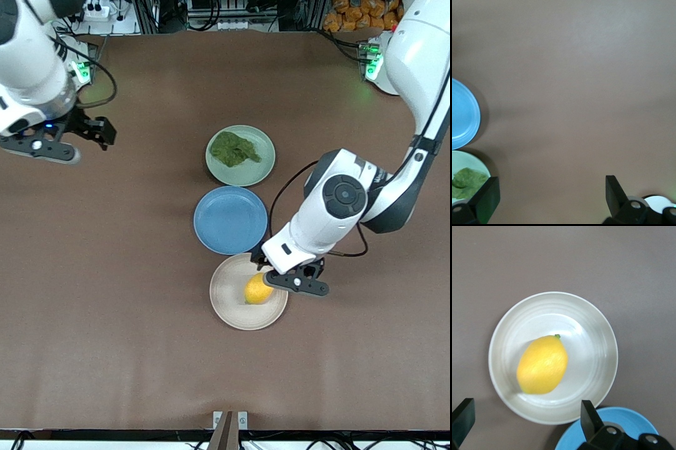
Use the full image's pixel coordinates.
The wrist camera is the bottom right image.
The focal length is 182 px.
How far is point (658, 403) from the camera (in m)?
0.320
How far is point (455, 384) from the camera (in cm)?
26.6
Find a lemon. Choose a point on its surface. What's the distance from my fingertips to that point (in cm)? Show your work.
Where the fingertips would meet: at (527, 408), depth ≈ 16.4 cm
Lemon: at (542, 364), depth ≈ 22.2 cm
Ahead = object depth − fingertip depth = 22.2 − 16.4 = 5.8 cm
Right of the fingertips ≈ 1.5 cm
Down from the fingertips ≈ -3.2 cm
Distance = √(ahead² + right² + down²) = √(5.8² + 1.5² + (-3.2)²) = 6.8 cm
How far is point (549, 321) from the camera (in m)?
0.284
